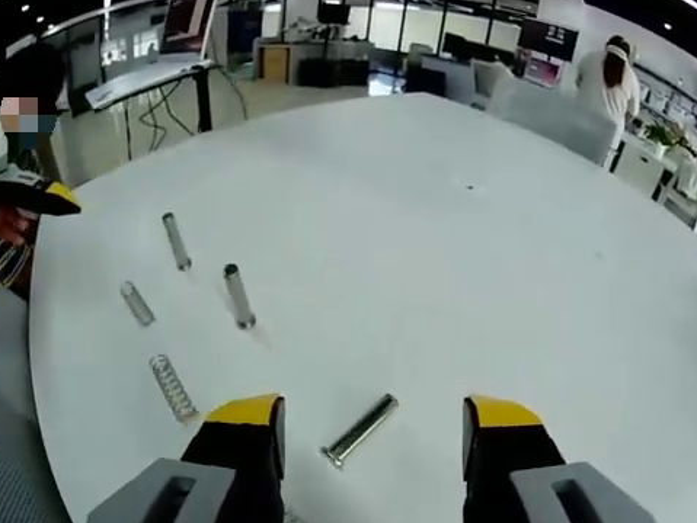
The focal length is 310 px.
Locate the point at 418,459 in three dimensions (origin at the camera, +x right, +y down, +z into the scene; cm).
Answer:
(4.2, 12.2, 15.7)

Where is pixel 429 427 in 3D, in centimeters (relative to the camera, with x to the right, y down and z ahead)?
(5.2, 10.8, 17.3)

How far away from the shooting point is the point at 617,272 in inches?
12.06

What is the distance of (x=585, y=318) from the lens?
0.803 ft

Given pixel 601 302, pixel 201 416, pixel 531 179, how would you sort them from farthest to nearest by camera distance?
1. pixel 531 179
2. pixel 601 302
3. pixel 201 416

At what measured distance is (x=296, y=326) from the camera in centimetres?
23.1

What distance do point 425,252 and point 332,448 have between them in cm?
21.0

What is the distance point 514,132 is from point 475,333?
2.553 ft

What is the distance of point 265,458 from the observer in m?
0.068

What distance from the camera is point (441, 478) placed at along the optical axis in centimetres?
14.7

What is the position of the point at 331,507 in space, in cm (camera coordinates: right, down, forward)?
(-1.2, 14.0, 13.3)

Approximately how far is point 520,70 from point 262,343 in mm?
3671

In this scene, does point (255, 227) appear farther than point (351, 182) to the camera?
No

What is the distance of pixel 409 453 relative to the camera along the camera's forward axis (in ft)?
0.526

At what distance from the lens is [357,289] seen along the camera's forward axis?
26.3 cm

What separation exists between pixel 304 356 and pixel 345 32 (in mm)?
5294

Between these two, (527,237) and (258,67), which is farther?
(258,67)

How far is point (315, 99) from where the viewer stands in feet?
11.268

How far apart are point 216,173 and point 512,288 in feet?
1.386

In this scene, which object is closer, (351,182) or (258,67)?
(351,182)

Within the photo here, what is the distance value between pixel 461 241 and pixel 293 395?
0.241m

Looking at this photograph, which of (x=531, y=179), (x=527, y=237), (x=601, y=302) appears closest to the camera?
(x=601, y=302)

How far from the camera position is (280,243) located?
0.305 meters
